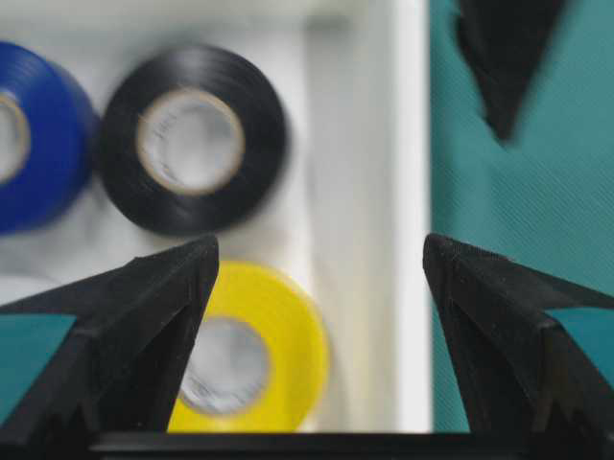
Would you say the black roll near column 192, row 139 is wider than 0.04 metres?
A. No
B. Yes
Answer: B
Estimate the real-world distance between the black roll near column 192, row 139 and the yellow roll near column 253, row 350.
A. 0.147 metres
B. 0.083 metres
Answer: B
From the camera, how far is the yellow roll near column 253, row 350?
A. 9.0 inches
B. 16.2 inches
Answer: A
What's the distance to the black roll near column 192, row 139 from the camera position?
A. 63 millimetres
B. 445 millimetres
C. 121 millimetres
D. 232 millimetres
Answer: D
